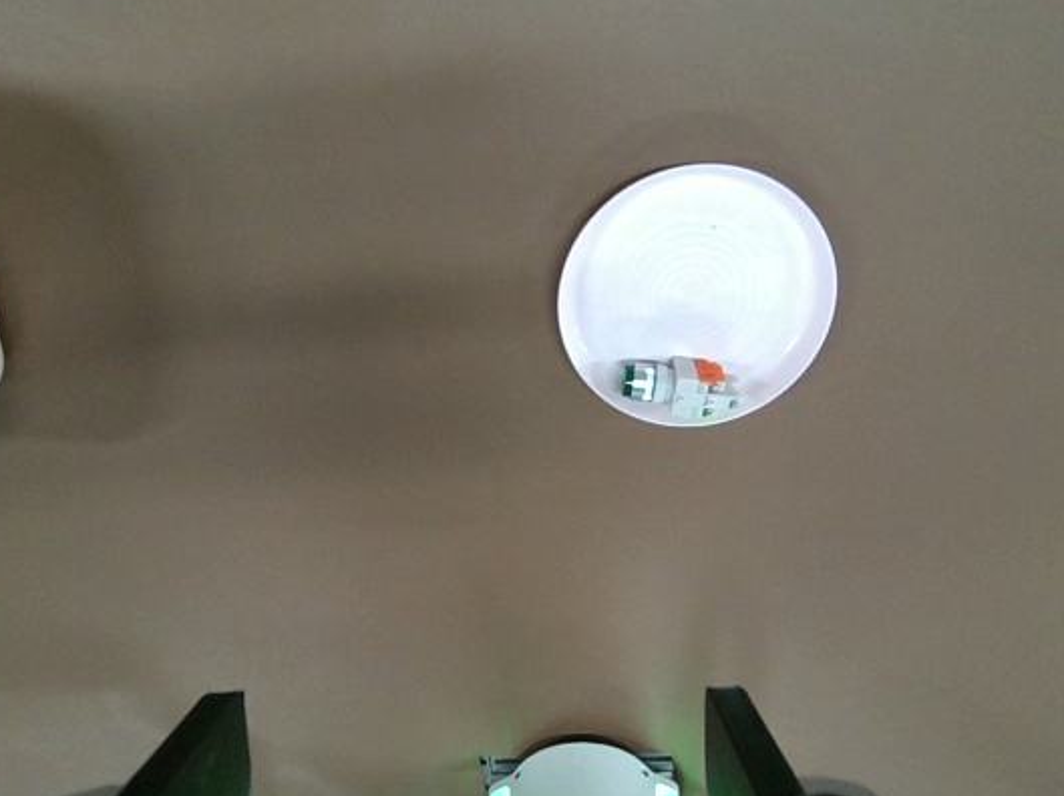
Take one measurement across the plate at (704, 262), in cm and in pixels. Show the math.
Real span ≈ 18.4 cm
Edge pixels: (560, 294), (835, 294)
Span in the image = 835 - 560 = 275 px
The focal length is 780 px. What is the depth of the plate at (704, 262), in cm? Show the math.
Depth = focal length × real span / span in the image = 780 × 18.4 / 275 = 52.2 cm
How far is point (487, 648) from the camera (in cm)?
69.8
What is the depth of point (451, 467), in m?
0.609
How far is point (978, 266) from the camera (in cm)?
51.9
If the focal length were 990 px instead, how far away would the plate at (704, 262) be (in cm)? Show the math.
Depth = focal length × real span / span in the image = 990 × 18.4 / 275 = 66.2 cm
